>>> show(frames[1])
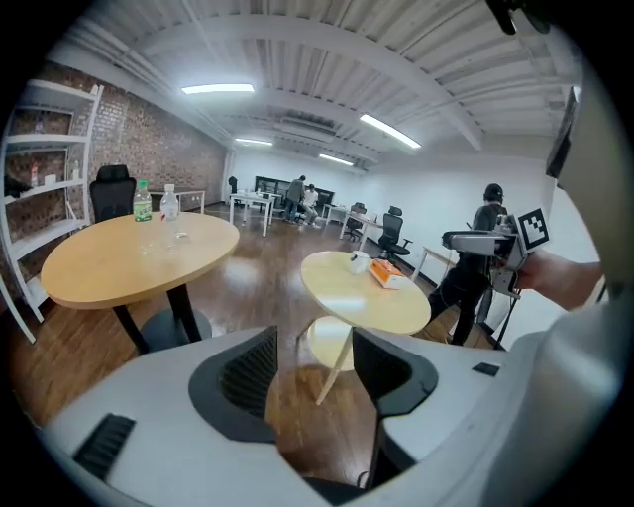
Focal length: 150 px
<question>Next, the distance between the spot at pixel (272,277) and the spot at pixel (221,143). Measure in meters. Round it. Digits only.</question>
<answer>5.8</answer>
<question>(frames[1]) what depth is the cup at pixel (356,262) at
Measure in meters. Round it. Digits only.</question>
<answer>0.6</answer>
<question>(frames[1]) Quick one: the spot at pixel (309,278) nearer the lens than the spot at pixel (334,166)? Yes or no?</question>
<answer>Yes.</answer>
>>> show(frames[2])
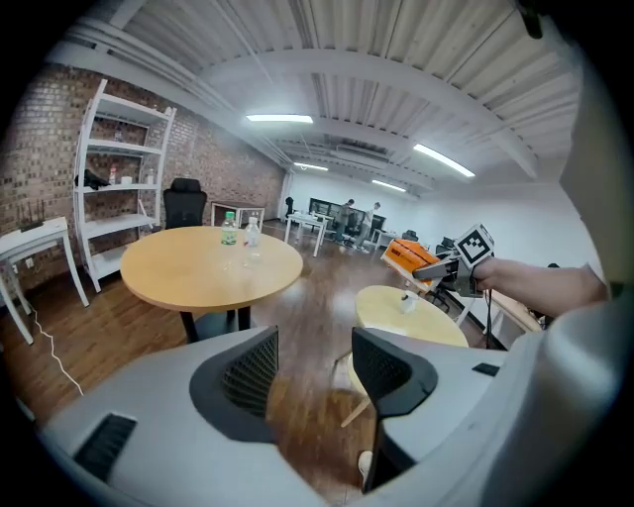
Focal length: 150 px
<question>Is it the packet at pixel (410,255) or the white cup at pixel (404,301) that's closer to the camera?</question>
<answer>packet</answer>
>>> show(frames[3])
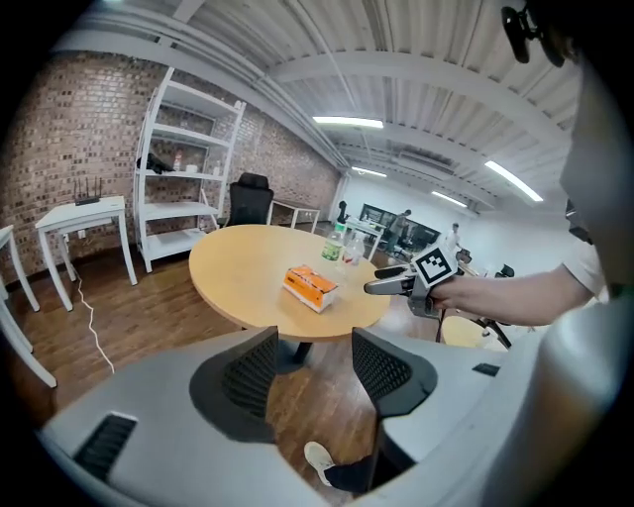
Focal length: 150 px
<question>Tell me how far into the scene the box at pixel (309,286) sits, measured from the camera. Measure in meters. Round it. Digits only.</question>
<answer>0.4</answer>
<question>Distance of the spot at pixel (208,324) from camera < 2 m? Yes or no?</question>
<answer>Yes.</answer>
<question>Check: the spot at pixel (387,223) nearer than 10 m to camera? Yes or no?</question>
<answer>Yes.</answer>
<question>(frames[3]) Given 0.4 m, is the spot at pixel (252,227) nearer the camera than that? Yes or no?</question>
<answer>No.</answer>
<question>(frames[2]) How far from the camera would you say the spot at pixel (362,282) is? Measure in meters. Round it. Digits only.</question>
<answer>2.5</answer>
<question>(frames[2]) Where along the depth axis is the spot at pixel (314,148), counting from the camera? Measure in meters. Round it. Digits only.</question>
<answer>3.9</answer>
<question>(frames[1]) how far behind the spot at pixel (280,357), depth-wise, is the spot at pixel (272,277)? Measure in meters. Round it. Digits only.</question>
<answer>0.9</answer>
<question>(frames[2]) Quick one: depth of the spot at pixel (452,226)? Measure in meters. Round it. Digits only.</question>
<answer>3.0</answer>
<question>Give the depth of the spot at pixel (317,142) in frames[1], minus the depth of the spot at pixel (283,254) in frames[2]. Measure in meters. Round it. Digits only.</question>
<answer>3.4</answer>
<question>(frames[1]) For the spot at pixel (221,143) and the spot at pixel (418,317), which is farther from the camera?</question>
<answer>spot at pixel (221,143)</answer>
